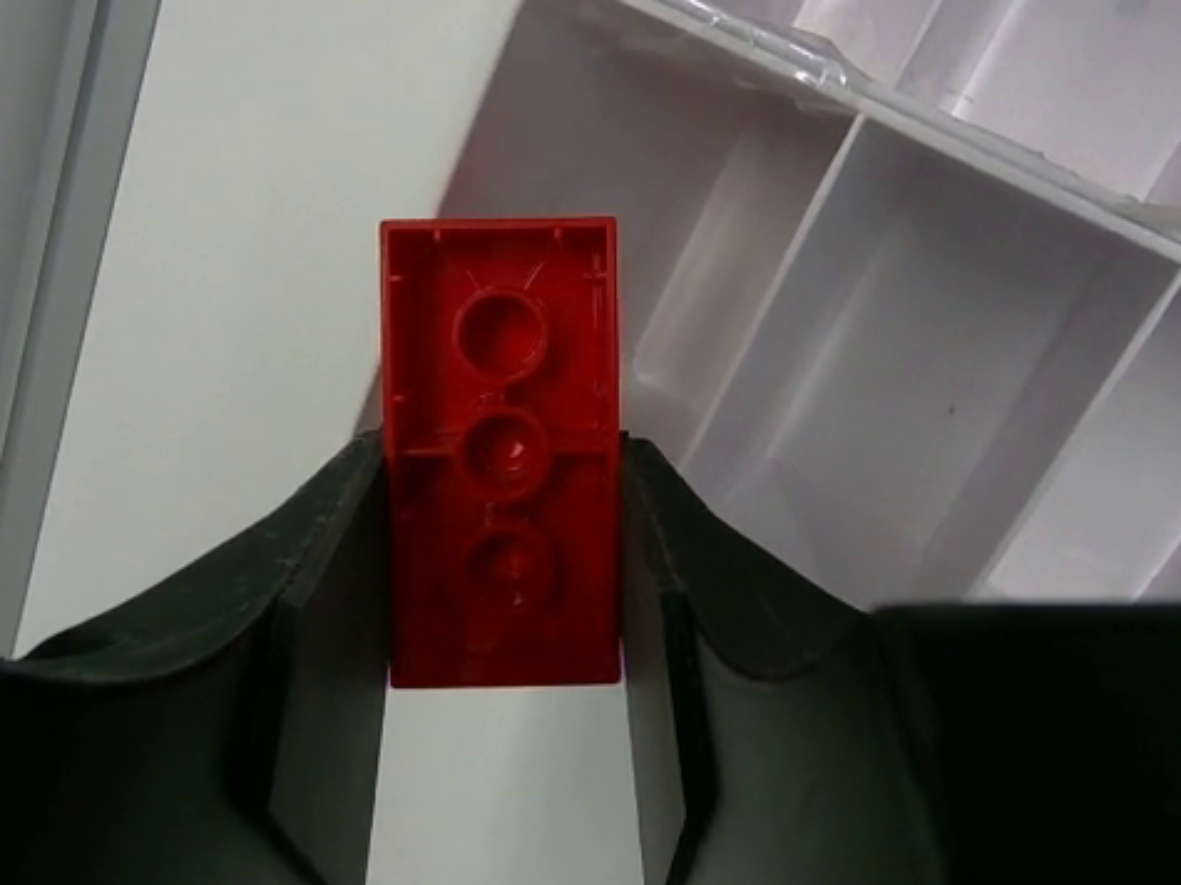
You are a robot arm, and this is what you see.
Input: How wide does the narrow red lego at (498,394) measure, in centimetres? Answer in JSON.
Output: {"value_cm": 3.2}
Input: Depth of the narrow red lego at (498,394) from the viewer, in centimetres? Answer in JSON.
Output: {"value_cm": 13.3}
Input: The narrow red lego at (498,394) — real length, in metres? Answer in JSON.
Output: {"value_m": 0.063}
